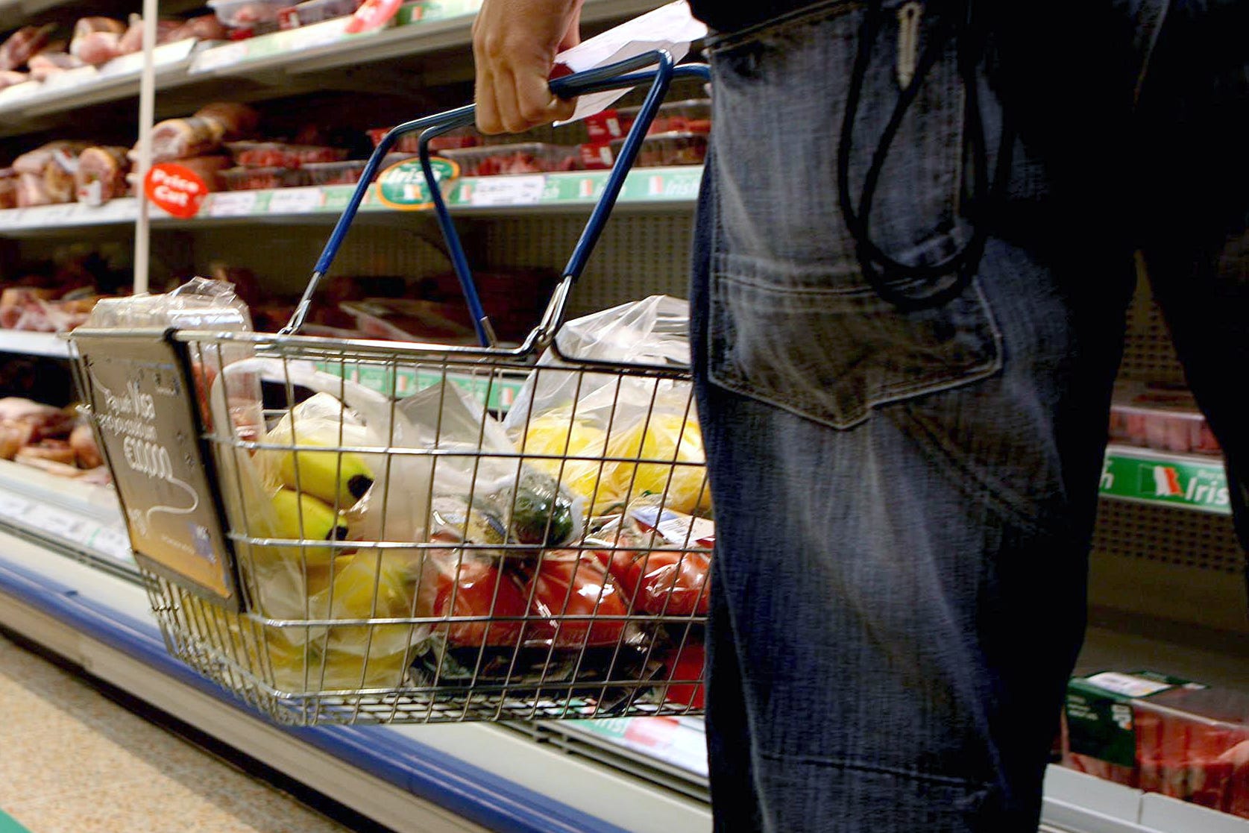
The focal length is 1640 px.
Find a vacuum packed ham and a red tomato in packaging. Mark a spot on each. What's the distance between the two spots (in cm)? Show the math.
Vacuum packed ham: at (184, 139), depth ≈ 269.9 cm
Red tomato in packaging: at (579, 602), depth ≈ 104.9 cm
Difference in the image plane ≈ 90.1 cm
Depth difference = 269.9 - 104.9 = 165.0 cm
Distance = sqrt(difference in the image plane^2 + depth difference^2) = sqrt(90.1^2 + 165.0^2) = 188.0 cm
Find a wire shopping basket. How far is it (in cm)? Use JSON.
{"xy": [417, 503], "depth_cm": 101.8}
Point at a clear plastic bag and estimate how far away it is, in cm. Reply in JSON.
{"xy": [617, 411], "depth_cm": 121.9}
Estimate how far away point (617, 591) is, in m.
1.067
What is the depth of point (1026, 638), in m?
0.810
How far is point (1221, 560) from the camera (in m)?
1.788
